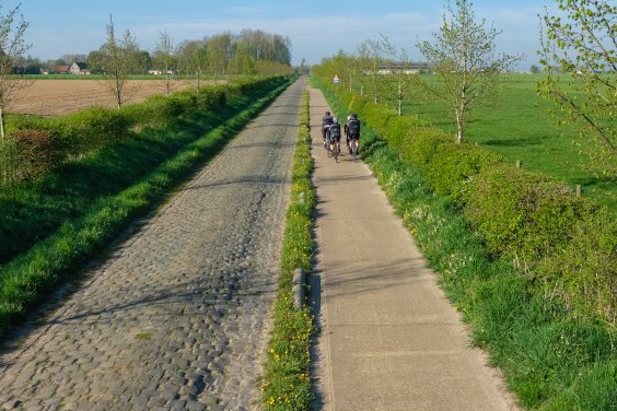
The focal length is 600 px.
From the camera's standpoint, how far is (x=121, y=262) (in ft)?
32.8

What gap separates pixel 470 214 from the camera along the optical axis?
33.2 feet

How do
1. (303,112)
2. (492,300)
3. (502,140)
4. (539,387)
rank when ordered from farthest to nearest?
(303,112), (502,140), (492,300), (539,387)

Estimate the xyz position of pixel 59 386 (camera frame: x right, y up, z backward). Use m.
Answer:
(-2.45, -1.78, -5.92)

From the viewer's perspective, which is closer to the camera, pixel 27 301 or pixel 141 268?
pixel 27 301

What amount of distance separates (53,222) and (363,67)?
3158 centimetres

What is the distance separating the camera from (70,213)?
12658 millimetres

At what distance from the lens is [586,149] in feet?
20.1

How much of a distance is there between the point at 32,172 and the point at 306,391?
10.7 meters

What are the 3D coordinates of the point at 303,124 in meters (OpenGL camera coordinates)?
(-0.28, 4.64, -34.32)

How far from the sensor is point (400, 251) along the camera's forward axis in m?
10.4

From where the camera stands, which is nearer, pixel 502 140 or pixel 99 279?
pixel 99 279

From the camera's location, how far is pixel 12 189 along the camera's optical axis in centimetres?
1265

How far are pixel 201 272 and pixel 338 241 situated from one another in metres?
2.93

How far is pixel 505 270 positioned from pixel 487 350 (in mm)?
1769

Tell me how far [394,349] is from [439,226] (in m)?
4.33

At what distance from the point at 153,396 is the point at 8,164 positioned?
9238mm

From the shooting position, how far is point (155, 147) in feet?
71.4

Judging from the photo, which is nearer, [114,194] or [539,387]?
[539,387]

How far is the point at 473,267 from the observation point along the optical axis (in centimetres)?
844

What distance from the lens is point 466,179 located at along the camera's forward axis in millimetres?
11148

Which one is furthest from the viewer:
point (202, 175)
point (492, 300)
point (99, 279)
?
point (202, 175)

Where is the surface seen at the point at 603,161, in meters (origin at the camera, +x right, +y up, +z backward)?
(2.88, 0.43, -5.94)
